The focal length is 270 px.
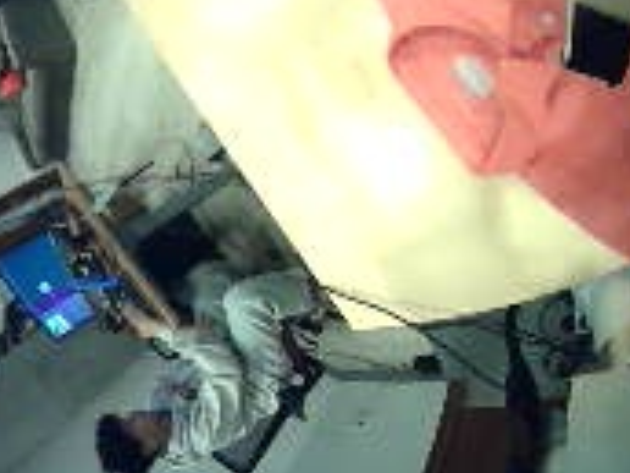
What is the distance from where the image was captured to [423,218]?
0.33 m

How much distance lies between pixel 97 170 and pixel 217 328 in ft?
9.07

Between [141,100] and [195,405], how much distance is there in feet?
6.25

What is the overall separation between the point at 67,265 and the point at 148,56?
1.39m

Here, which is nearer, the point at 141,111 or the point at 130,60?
the point at 130,60

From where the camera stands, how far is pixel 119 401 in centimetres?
155.4

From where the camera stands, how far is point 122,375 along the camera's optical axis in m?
1.72

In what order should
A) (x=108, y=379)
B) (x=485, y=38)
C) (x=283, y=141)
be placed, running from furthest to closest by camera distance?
(x=108, y=379)
(x=283, y=141)
(x=485, y=38)

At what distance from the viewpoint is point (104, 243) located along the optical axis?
2.885 ft

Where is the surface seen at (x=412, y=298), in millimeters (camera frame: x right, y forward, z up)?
(147, 407, -95)

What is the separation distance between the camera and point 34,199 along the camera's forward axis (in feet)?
8.60

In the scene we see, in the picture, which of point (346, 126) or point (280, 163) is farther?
point (280, 163)

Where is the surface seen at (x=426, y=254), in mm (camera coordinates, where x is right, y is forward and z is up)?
(148, 355, -26)

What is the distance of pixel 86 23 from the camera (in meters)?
1.36

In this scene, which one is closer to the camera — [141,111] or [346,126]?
[346,126]

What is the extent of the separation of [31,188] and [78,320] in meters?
2.94

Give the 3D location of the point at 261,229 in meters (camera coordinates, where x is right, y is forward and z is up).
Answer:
(-0.311, 1.588, 0.040)

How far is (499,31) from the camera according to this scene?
0.14m

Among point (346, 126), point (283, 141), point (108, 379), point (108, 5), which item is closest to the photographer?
point (346, 126)

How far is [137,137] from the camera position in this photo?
178.8cm

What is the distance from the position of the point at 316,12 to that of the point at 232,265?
110.9 cm

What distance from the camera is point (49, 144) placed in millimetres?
2341

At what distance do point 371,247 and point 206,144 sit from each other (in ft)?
4.68
